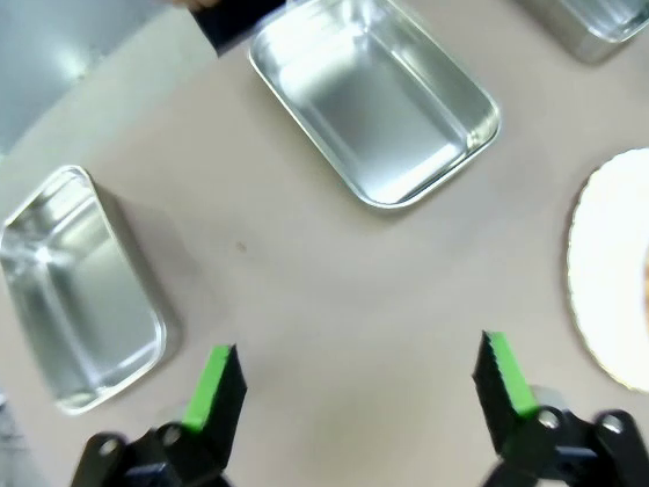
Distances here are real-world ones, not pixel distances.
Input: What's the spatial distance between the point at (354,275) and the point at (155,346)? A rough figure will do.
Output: Roughly 20cm
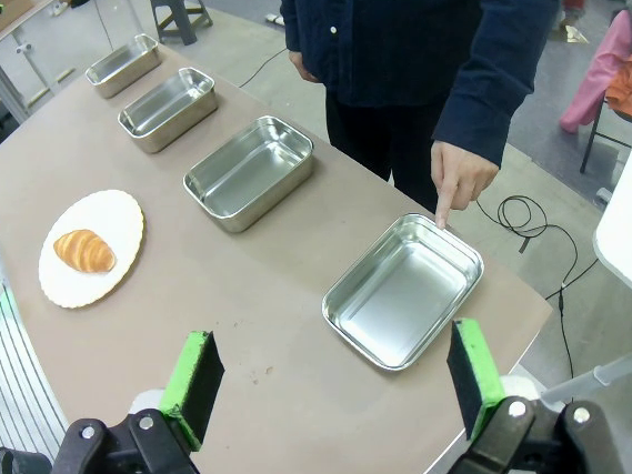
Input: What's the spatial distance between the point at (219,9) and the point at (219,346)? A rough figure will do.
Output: Roughly 311cm
